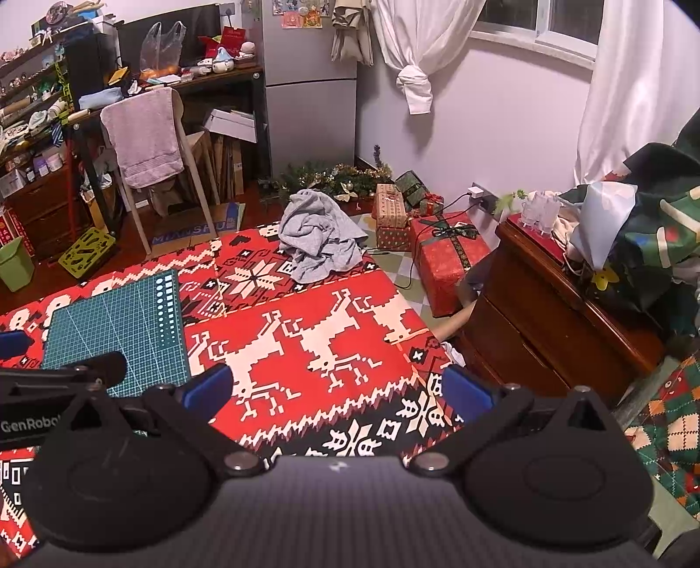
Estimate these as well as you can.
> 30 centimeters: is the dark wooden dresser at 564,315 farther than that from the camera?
Yes.
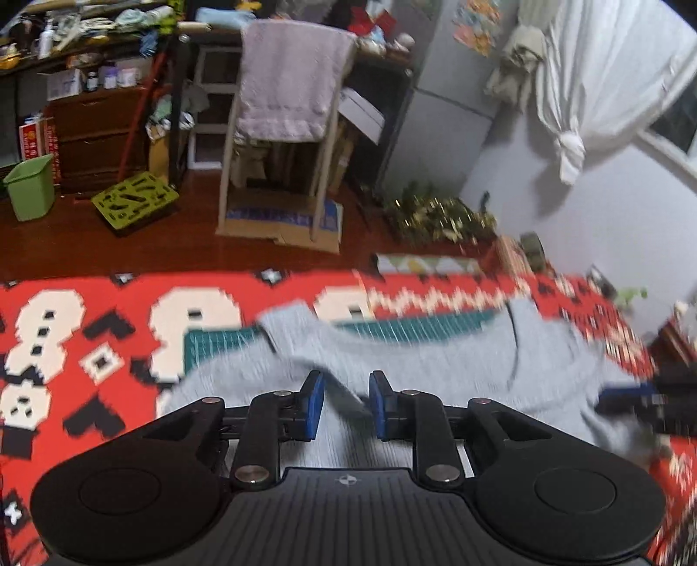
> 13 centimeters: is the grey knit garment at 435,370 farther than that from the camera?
Yes.
